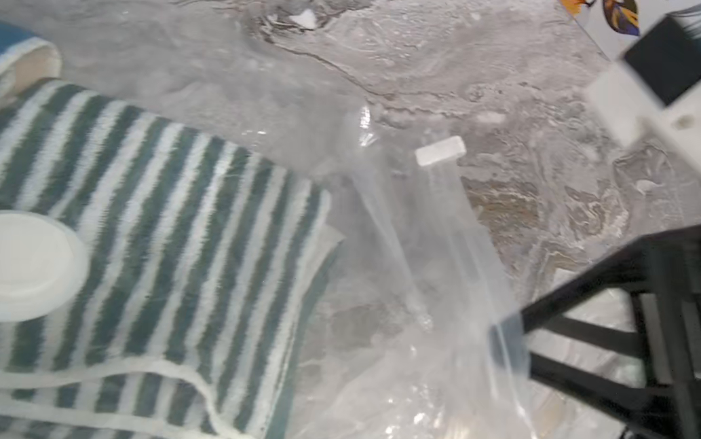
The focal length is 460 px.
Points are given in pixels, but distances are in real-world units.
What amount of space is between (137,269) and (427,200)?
0.20 meters

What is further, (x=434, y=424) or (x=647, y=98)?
(x=434, y=424)

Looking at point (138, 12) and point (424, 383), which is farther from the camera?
point (138, 12)

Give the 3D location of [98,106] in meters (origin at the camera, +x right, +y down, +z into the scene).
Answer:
(-0.138, -0.059, 0.281)

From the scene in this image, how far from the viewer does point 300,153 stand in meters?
0.34

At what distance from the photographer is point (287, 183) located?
0.970 feet

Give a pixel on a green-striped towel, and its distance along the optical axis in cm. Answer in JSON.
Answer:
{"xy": [110, 211], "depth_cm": 24.8}

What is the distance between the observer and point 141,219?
252mm

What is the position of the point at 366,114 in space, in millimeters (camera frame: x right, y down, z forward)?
(16, -77, 366)

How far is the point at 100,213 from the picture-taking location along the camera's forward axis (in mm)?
246

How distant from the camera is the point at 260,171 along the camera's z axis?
0.29m

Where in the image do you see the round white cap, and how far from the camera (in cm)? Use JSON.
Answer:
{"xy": [3, 266], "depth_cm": 21.3}

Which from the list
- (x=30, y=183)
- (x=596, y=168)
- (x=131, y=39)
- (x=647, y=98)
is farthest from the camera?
(x=596, y=168)

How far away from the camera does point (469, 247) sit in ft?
1.13

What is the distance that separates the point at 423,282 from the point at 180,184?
16.6 centimetres

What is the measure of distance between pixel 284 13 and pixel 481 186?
0.671ft

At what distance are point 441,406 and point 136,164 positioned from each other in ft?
0.74

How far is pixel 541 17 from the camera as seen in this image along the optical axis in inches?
18.80

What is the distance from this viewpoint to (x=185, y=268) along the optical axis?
0.25 metres
